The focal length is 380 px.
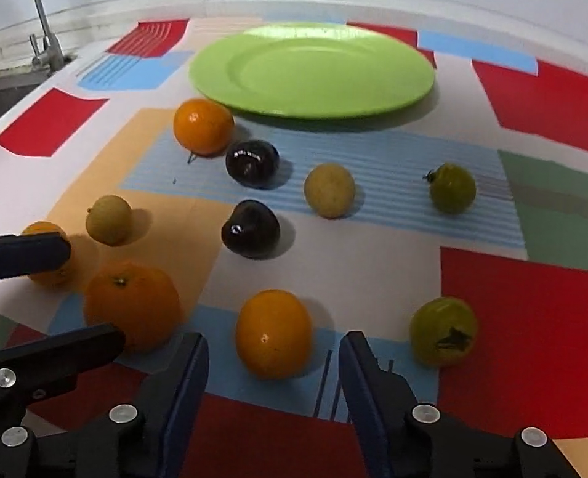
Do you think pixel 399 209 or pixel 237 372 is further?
pixel 399 209

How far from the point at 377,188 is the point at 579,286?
0.137 meters

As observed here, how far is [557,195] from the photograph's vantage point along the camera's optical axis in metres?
0.221

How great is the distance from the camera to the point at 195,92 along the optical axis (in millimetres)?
312

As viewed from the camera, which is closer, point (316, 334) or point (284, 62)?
point (316, 334)

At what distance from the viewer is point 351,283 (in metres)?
0.177

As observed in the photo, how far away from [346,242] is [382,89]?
167 millimetres

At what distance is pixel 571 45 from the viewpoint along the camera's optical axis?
13.41 inches

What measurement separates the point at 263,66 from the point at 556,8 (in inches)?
14.75

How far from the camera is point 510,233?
198 mm

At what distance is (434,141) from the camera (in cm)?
25.7

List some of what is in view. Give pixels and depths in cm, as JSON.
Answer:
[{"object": "green plate", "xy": [311, 69], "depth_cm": 32.7}, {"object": "smaller orange", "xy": [274, 332], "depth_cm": 13.0}, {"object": "large orange", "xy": [134, 306], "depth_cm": 13.4}]

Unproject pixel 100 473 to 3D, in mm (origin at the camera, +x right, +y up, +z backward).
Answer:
(-35, -43, -53)

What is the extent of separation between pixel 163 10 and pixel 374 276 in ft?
1.538

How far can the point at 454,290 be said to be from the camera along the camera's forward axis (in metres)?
0.173

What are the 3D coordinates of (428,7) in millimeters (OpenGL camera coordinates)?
(165, 276, -373)

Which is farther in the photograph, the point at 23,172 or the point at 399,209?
the point at 23,172

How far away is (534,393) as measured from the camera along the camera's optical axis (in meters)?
0.134
